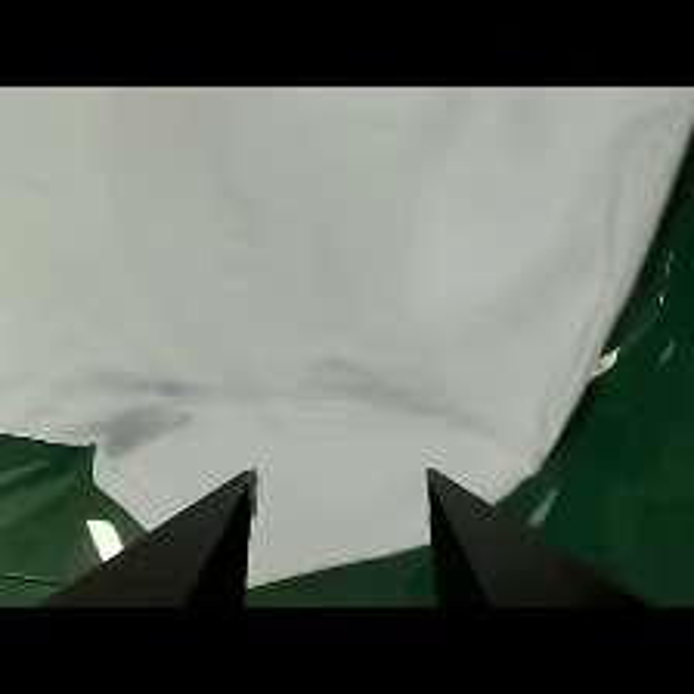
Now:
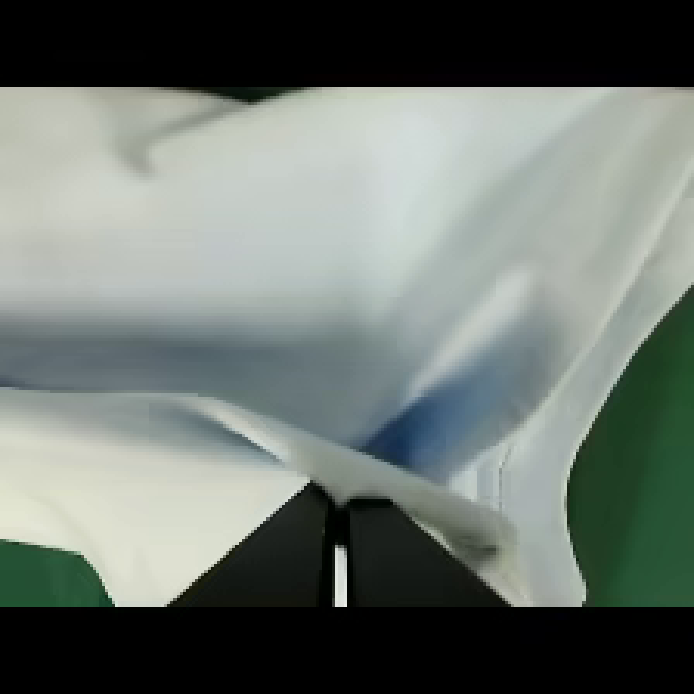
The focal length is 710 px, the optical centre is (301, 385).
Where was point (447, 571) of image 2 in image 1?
on the gripper
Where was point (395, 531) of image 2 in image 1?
on the gripper
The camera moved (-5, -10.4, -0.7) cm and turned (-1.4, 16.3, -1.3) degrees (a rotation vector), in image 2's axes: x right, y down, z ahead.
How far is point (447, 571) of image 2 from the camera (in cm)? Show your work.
In image 1: it moves with the camera, so can't triangulate
Depth by eye: about 11.5 cm
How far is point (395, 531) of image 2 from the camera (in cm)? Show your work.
In image 1: it moves with the camera, so can't triangulate
Depth by eye: about 13.5 cm
